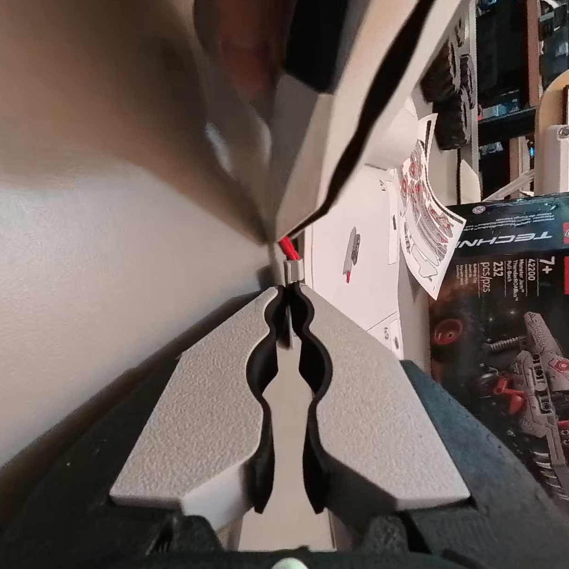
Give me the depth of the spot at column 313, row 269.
Close to 17.5 cm.
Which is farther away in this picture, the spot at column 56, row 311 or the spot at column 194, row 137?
The more distant is the spot at column 194, row 137.
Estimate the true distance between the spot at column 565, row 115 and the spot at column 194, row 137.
I'd say 43.8 cm.
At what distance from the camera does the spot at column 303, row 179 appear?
Estimated at 11.9 cm.
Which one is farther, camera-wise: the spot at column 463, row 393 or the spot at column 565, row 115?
The farther one is the spot at column 565, row 115.
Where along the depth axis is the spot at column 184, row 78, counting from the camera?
Approximately 12.4 cm.
